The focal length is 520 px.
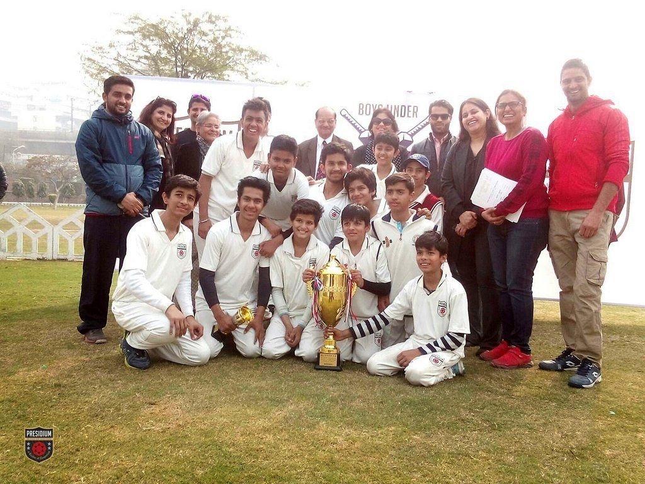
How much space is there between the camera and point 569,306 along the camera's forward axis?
3656mm

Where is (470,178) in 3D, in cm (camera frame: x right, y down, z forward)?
(113, -48, 397)

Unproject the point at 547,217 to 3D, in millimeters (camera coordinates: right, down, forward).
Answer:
(1534, -170, 3561)

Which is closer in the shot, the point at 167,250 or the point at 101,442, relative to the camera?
the point at 101,442

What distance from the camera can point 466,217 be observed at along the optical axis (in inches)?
152

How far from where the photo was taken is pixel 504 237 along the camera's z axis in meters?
3.67

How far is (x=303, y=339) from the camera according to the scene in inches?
145

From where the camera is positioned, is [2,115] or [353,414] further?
[2,115]

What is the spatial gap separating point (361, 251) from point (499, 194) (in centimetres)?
103

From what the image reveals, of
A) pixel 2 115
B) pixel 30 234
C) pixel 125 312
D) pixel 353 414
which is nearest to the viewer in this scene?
pixel 353 414

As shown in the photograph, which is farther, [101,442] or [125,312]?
[125,312]

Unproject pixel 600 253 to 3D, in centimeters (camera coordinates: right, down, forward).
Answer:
(171, 7, 321)

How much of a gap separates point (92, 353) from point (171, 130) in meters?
2.15

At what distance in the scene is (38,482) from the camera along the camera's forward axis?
1.82 meters

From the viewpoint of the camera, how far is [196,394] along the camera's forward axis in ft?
9.16

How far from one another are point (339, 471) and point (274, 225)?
7.42 feet

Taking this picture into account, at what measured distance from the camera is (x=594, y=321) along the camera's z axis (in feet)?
10.6

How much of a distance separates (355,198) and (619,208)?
5.73 ft

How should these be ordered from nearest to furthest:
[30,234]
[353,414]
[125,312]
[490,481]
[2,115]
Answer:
[490,481], [353,414], [125,312], [30,234], [2,115]

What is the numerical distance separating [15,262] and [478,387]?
24.5ft

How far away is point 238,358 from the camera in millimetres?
3617

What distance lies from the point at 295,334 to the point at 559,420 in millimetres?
1744

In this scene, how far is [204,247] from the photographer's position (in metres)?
3.95
